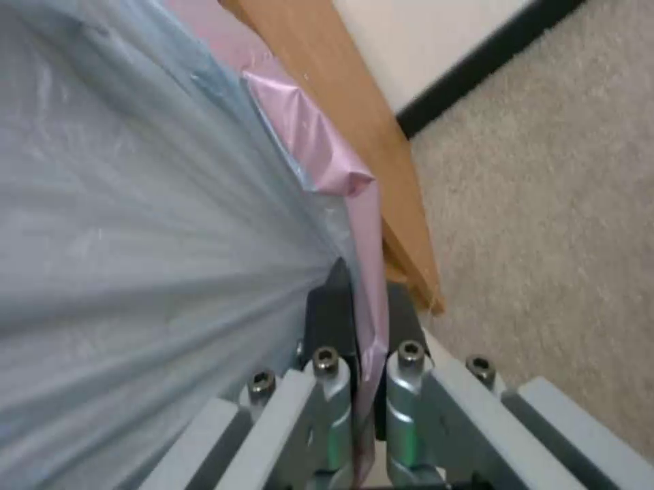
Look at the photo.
The surface at x=548, y=238 sits 0.406 m from the camera.
From the camera's viewpoint, the farther of the surface at x=462, y=143 and the surface at x=563, y=322 is the surface at x=462, y=143.
Measured from the camera, the surface at x=575, y=91 is 0.472 m away.
The scene depth at the surface at x=347, y=57 is 0.502 m.
The photo places the surface at x=505, y=184 at a depth of 0.480 m.
Measured from the camera, the surface at x=511, y=214 is 0.452 m away.
The real-world distance between the surface at x=548, y=238 and the surface at x=563, y=322 is approximately 0.087 m.
Between the surface at x=347, y=57 and the surface at x=505, y=184, the distance is 0.272 m.
